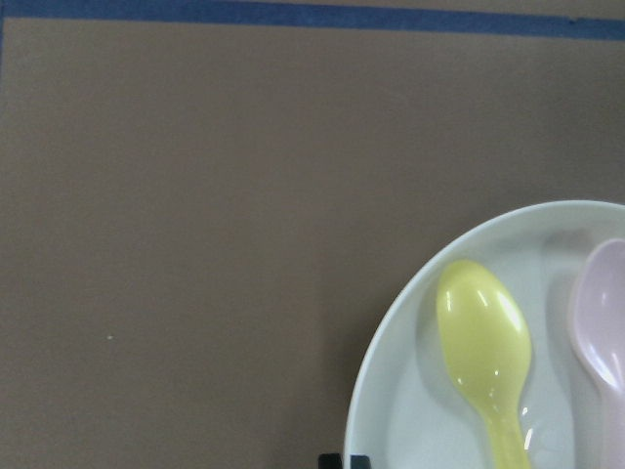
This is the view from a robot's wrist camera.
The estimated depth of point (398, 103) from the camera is 0.180 metres.
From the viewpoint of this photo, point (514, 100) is 0.184 metres away.
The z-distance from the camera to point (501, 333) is 0.167 metres.
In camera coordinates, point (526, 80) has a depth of 0.185 metres.
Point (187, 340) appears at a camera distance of 0.166 metres.
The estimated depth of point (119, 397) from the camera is 0.162 metres.
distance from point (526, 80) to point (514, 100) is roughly 0.010 metres
